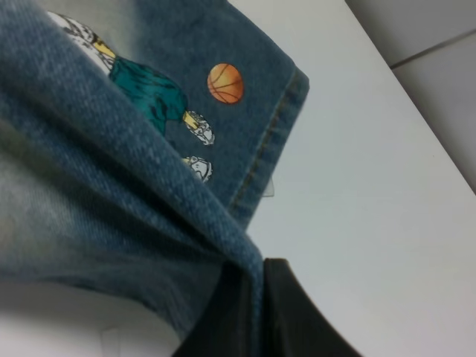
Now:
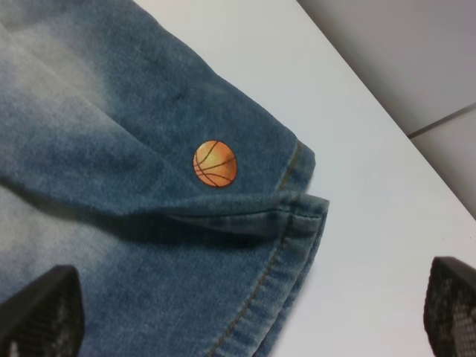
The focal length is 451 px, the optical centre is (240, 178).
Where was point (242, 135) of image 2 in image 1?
[249, 60]
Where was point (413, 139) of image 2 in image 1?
[394, 70]
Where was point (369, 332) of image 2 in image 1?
[342, 228]
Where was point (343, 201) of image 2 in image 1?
[331, 121]
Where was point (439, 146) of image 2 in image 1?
[417, 77]
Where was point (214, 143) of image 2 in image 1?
[225, 65]
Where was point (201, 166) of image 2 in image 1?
[214, 85]
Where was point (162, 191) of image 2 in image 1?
[183, 105]
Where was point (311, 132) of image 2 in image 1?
[307, 59]
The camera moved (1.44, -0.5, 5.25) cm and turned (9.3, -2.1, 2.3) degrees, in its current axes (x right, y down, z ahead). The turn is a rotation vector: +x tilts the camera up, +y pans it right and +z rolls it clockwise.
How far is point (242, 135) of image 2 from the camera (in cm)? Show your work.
Same point in image 1: (249, 60)
Lens distortion: small
Without the rotation = (249, 60) rotated by (-9.3, 2.1, -2.3) degrees = (262, 135)
Parallax in x = 262 - 242 = 20 px
Pixels from centre = 262 - 240 = 22 px
Depth = (focal length × move right - pixels from centre × move ahead) / parallax = (451 × 1.44 - 22 × 5.25) / 20 = (649.44 - 115.5) / 20 = 533.94 / 20 = 26.7 cm
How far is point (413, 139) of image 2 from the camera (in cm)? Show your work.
Same point in image 1: (394, 70)
Lens distortion: small
Without the rotation = (394, 70) rotated by (-9.3, 2.1, -2.3) degrees = (405, 138)
Parallax in x = 405 - 413 = -8 px, too small to triangulate
Estimated depth ≈ 34.5 cm
